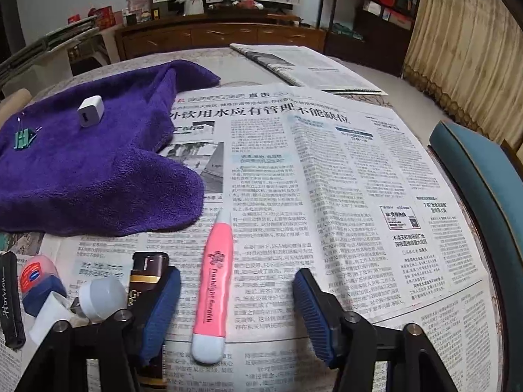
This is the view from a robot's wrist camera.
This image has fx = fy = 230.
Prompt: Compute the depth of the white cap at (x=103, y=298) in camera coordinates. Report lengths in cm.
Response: The depth is 9.5 cm.

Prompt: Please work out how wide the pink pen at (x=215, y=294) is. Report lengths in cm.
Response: My estimate is 1.5 cm.

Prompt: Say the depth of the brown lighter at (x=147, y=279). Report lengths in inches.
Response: Around 4.4 in.

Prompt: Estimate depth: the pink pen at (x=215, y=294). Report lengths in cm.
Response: It's about 10.8 cm away.

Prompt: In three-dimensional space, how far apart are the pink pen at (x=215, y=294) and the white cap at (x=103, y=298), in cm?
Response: They're about 5.9 cm apart.

